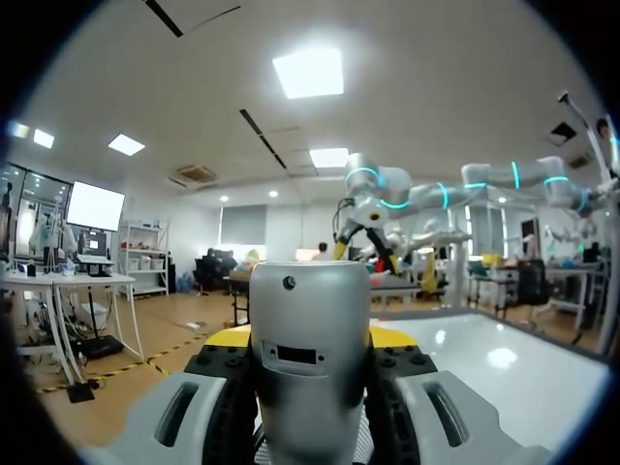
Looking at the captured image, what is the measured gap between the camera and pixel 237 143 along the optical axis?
2.717 m

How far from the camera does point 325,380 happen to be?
0.229 feet

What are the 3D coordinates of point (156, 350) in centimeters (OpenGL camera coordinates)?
(-155.3, -108.7, -134.1)

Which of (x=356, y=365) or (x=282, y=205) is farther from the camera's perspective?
(x=282, y=205)

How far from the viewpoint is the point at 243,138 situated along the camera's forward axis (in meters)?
2.582

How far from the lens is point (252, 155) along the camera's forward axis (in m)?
3.130

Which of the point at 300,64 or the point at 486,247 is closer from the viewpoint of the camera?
the point at 300,64

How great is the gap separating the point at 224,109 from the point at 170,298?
364.2 cm

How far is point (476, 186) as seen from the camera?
22.65 inches

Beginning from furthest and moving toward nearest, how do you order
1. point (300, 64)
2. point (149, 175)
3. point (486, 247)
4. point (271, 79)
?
point (486, 247) > point (149, 175) > point (271, 79) > point (300, 64)

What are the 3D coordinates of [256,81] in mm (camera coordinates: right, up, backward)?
(-586, 1582, -1549)

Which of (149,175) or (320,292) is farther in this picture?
(149,175)

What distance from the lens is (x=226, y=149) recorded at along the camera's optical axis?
284.8 centimetres

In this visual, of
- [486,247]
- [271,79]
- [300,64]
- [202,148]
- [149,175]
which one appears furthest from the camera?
[486,247]

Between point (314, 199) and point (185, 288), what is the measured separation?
4.104 meters

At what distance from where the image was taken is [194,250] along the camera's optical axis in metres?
4.931

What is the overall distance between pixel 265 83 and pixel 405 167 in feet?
9.252

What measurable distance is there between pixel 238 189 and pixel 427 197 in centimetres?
441.1

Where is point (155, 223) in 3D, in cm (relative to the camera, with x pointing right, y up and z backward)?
(-370.2, 37.9, -371.9)

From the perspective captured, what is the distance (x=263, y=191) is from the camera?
455.1cm

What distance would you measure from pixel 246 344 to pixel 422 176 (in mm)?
4452

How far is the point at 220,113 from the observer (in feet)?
6.456

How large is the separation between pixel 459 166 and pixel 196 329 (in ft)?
16.360
